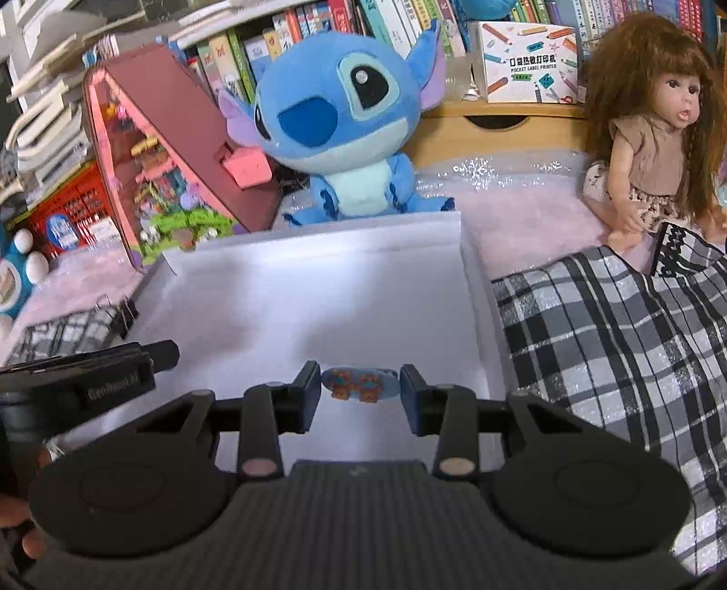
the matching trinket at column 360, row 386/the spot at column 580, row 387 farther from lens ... The spot at column 580, row 387
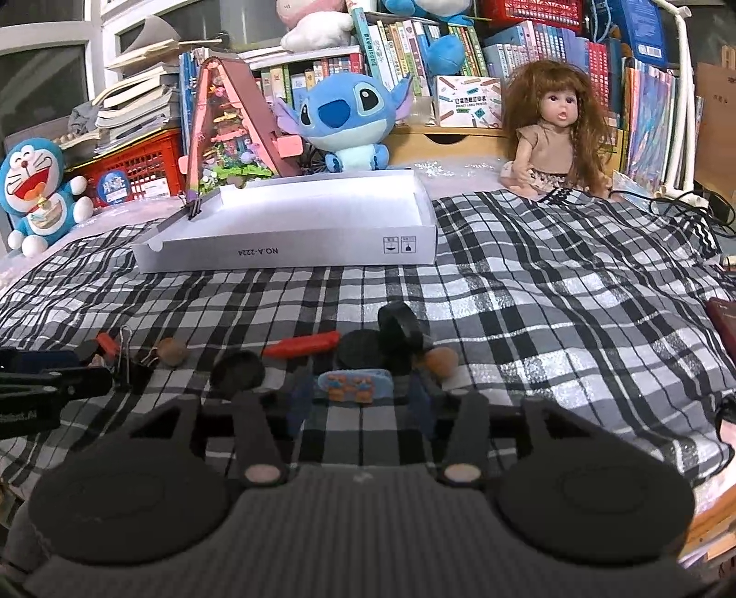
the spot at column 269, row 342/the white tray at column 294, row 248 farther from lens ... The white tray at column 294, row 248
